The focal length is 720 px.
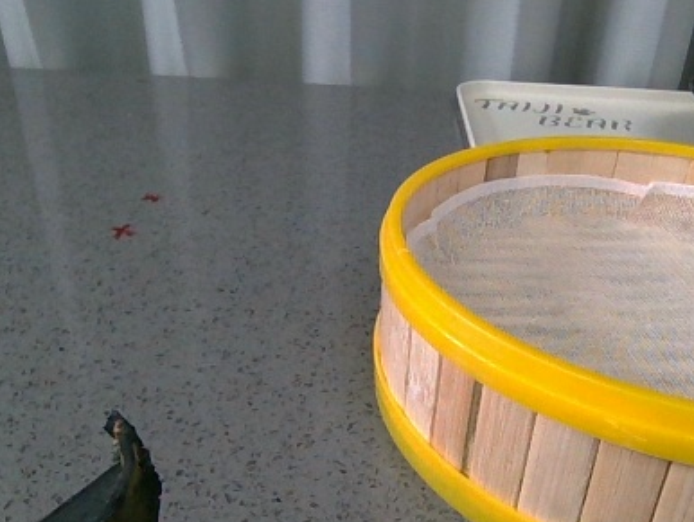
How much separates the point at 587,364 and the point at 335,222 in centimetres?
20.3

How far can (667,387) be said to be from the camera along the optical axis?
0.235 metres

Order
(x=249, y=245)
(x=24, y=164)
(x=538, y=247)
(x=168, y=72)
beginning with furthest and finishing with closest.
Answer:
1. (x=168, y=72)
2. (x=24, y=164)
3. (x=249, y=245)
4. (x=538, y=247)

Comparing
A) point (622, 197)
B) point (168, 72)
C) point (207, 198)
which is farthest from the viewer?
point (168, 72)

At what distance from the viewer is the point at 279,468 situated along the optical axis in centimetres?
24.0

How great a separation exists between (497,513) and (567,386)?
0.176 ft

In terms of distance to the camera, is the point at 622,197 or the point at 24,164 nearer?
the point at 622,197

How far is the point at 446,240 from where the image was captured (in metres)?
0.311

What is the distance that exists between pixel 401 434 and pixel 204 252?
180 mm

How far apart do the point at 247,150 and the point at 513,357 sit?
0.375 meters

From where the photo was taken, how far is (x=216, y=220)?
0.419 meters

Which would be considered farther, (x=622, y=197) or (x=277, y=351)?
(x=622, y=197)

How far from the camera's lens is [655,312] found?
28.2 cm

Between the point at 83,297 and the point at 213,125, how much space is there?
27.9cm

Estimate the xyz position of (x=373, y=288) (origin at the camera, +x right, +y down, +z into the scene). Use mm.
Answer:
(13, 14, 351)

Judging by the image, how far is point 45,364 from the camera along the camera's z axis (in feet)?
0.962

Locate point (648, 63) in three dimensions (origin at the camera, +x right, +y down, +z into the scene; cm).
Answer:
(28.5, -18.5, 67.8)

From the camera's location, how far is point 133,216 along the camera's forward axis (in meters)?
0.423

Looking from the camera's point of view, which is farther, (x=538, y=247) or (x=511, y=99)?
(x=511, y=99)

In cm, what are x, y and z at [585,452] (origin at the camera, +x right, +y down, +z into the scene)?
(6.3, 5.0, 18.2)

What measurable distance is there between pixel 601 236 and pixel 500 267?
0.065m

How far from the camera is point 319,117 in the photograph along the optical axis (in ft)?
2.010

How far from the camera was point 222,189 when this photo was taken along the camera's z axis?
1.514 feet
